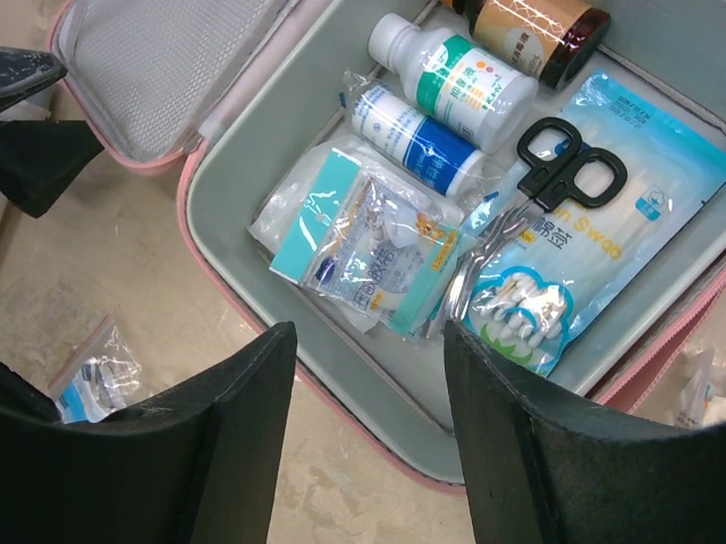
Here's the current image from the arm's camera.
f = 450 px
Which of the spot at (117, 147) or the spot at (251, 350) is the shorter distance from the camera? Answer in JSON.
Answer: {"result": "spot at (251, 350)"}
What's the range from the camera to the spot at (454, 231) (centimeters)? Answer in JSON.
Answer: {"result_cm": 25.4}
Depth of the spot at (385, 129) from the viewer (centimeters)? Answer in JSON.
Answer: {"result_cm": 25.4}
